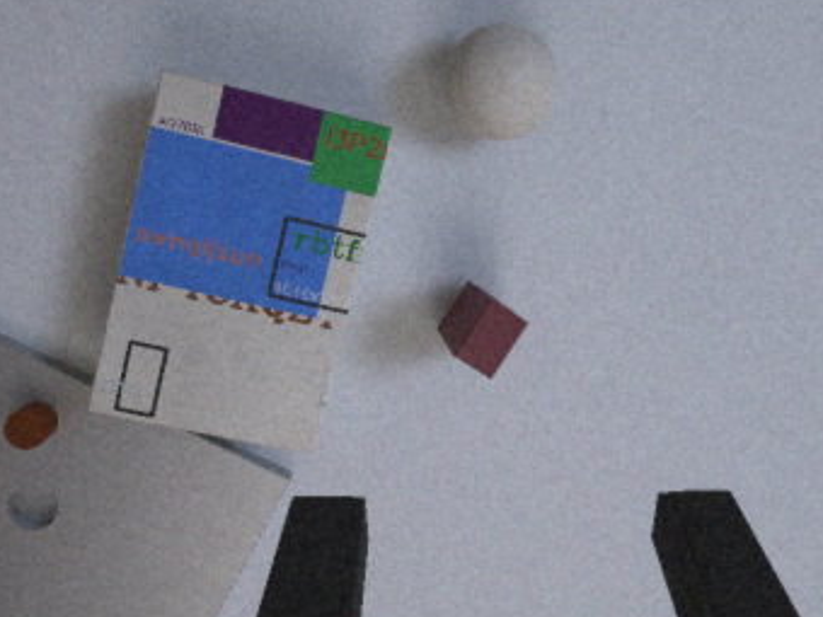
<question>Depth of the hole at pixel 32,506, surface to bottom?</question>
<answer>about 0.7 cm</answer>
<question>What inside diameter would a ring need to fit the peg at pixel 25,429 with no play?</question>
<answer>about 1.5 cm</answer>
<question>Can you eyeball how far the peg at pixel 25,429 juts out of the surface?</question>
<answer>about 1.1 cm</answer>
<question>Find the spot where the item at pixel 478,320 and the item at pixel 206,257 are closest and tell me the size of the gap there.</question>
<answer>about 3.8 cm</answer>
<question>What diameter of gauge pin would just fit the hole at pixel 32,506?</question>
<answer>about 1.9 cm</answer>
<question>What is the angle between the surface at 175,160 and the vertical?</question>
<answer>about 90°</answer>
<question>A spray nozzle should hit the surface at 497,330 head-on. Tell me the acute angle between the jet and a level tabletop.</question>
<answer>about 90°</answer>
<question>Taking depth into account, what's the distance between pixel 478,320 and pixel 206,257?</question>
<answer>about 9.4 cm</answer>
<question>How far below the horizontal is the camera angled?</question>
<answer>about 80°</answer>
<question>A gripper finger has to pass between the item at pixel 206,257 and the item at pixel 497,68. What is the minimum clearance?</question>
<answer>about 2.4 cm</answer>
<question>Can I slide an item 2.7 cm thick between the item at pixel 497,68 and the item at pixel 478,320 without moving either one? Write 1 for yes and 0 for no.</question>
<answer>1</answer>
